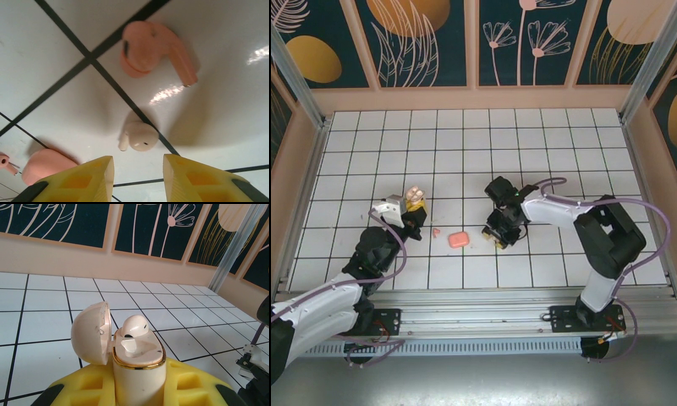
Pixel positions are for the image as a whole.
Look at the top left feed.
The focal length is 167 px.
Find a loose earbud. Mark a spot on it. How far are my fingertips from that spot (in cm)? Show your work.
Where the fingertips would meet: at (138, 164), depth ~ 9.3 cm
Loose earbud: at (139, 137), depth ~ 8.4 cm
Ahead = object depth - fingertip depth = 8.4 - 9.3 = -0.9 cm
Right of the fingertips ~ 0.1 cm
Down from the fingertips ~ -1.7 cm
Distance = sqrt(ahead**2 + right**2 + down**2) = sqrt((-0.9)**2 + 0.1**2 + (-1.7)**2) = 1.9 cm
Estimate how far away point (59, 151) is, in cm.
14.0
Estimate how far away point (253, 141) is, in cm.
8.1
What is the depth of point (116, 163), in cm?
12.8
